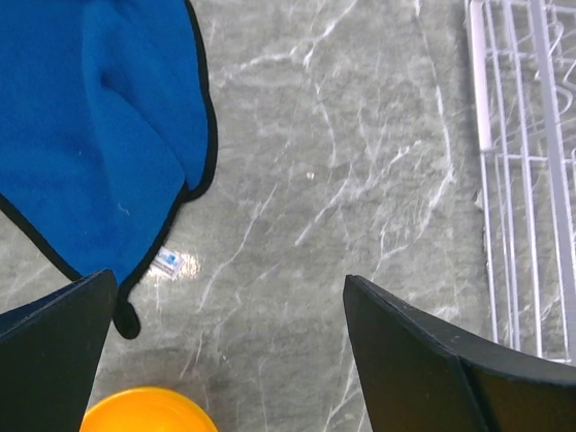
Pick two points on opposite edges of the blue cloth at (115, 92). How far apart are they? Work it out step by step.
Real span ≈ 24.0 cm
Edges: (3, 209), (192, 13)
Apparent span = √((192 − 3)² + (209 − 13)²) = 272 px
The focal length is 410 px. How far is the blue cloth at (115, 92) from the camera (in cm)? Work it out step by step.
Distance from the camera = focal length × real span / apparent span = 410 × 24.0 / 272 = 36.2 cm
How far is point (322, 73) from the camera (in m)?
0.39
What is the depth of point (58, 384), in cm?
10.6
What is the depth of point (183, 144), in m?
0.35
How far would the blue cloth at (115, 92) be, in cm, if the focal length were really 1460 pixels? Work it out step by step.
Distance from the camera = focal length × real span / apparent span = 1460 × 24.0 / 272 = 128.8 cm
